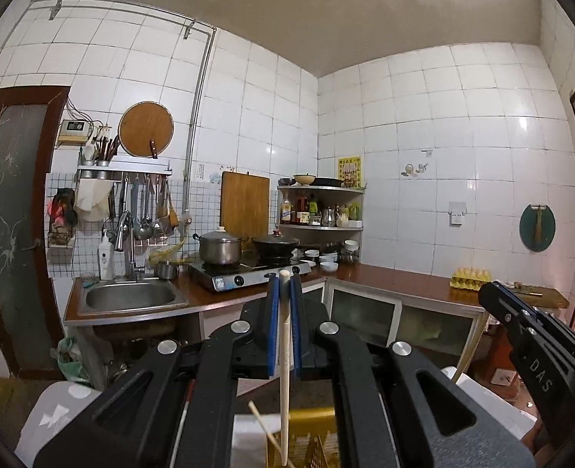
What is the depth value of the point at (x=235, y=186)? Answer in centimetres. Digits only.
166.4
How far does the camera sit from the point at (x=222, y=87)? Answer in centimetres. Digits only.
148.7
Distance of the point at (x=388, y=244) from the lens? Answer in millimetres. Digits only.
1835
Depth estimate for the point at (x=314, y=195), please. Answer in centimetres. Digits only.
204.2
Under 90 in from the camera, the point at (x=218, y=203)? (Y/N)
Y
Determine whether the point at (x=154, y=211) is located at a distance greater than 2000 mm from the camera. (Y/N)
N
